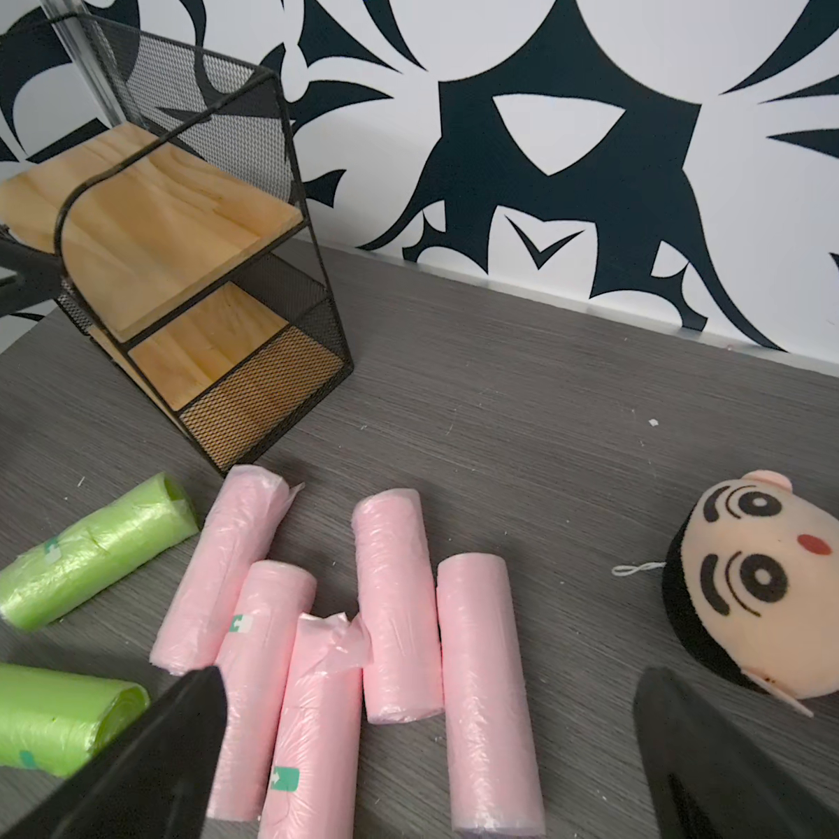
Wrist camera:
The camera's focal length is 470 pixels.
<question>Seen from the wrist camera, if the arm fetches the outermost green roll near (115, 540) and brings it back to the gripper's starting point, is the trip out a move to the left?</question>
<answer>yes</answer>
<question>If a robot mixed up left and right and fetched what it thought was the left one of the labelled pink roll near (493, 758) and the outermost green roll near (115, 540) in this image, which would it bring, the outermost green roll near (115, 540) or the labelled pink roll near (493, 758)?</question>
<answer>the labelled pink roll</answer>
